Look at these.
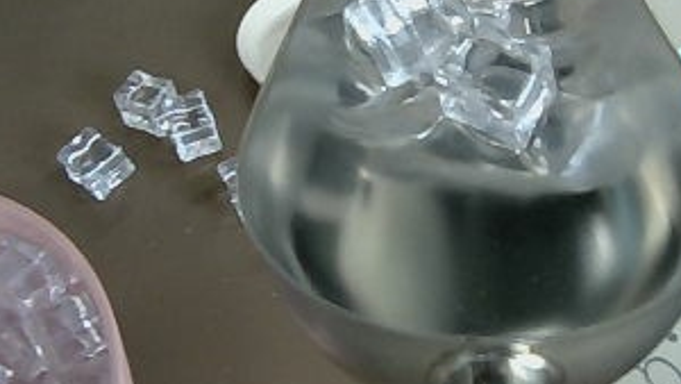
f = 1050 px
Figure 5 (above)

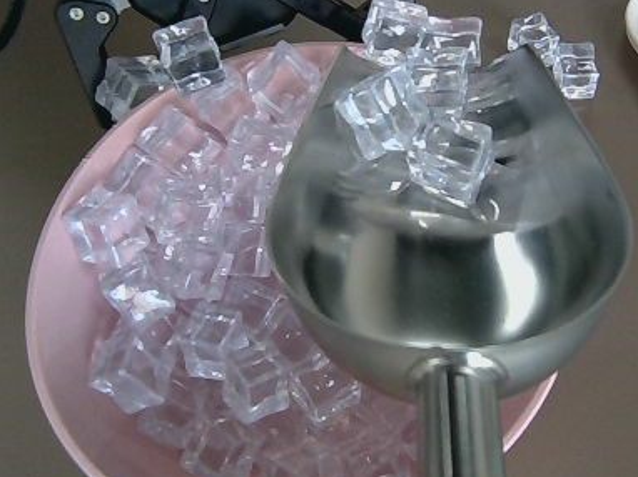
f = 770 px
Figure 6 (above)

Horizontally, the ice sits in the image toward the left.
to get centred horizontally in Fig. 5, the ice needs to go right.
